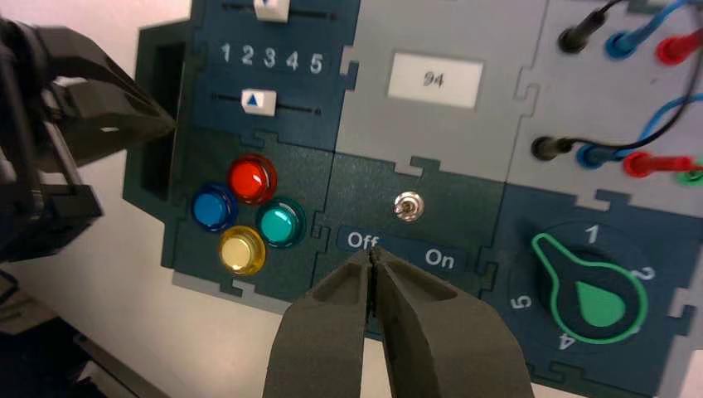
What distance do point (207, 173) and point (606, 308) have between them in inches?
8.99

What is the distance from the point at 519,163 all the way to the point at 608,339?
0.093 meters

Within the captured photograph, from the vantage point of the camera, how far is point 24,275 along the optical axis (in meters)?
0.373

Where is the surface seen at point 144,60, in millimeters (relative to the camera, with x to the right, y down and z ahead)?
(-131, -90, 224)

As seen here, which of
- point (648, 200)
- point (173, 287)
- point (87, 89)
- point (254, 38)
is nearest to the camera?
point (87, 89)

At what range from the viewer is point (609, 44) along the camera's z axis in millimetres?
170

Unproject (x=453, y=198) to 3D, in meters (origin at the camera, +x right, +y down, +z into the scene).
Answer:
(0.058, -0.001, 0.194)

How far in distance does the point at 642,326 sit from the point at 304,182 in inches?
7.66

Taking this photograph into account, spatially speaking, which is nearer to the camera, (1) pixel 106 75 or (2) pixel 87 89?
(2) pixel 87 89

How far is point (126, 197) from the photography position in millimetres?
236

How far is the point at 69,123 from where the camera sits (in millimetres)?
152

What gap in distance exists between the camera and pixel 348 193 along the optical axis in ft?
0.673

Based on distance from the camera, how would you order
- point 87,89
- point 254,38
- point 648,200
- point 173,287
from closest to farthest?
point 87,89 → point 648,200 → point 254,38 → point 173,287

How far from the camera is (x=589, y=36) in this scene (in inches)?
6.82

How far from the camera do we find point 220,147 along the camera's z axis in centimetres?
21.9

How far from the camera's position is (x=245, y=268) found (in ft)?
0.705

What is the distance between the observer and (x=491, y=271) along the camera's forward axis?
193 millimetres

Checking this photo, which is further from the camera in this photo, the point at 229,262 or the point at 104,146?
the point at 229,262

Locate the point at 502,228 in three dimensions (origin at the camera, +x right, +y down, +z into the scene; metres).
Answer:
(0.083, 0.015, 0.190)

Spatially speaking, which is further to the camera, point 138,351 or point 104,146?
point 138,351

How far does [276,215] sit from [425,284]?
0.453 ft

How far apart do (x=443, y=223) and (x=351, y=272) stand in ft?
0.386

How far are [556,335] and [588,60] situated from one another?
14.4 cm
